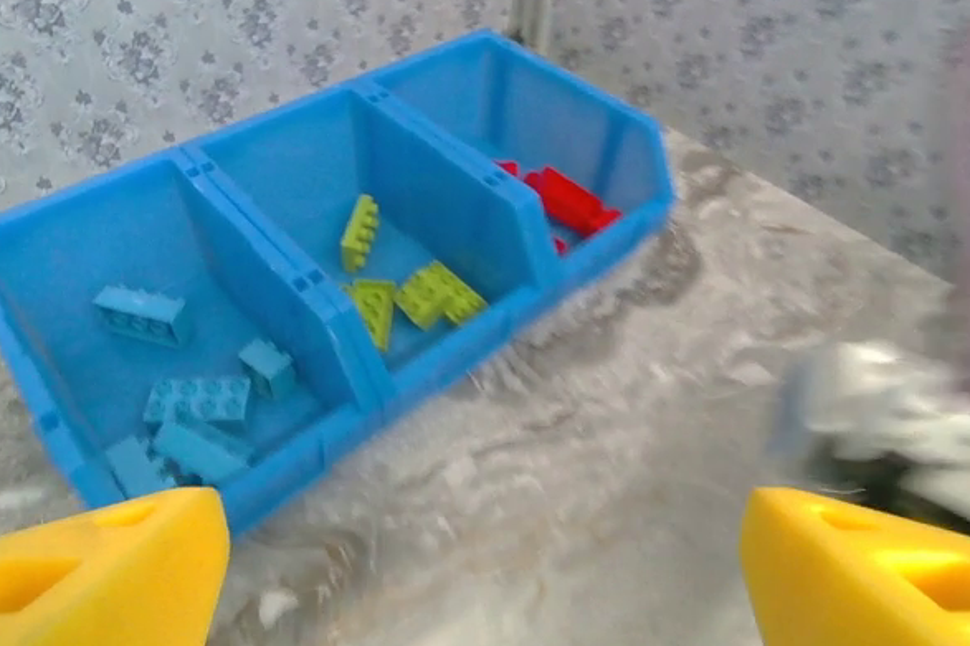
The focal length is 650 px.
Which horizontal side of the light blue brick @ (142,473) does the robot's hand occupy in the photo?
right

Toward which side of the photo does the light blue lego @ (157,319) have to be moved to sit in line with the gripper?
right

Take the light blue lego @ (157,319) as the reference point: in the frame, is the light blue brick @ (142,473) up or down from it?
down

